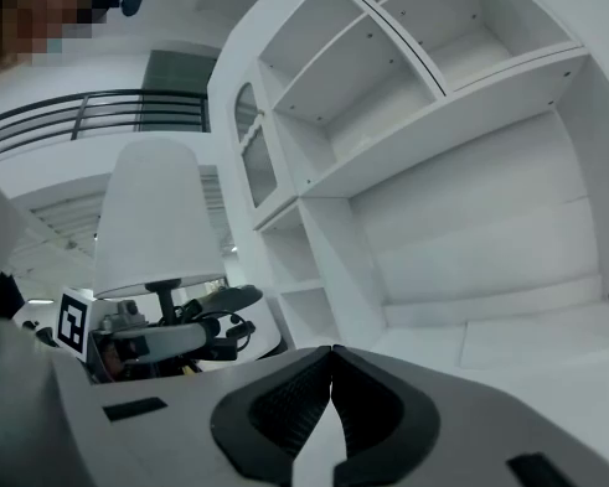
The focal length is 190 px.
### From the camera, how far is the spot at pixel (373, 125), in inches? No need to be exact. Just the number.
21

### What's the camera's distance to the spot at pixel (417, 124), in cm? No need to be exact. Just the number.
26

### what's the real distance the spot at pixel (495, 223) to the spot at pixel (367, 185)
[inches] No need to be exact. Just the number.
15

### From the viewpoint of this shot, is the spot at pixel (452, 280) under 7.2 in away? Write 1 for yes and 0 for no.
0

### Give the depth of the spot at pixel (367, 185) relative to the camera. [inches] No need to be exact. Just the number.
22

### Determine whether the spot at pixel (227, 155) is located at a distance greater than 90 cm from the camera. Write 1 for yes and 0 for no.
1

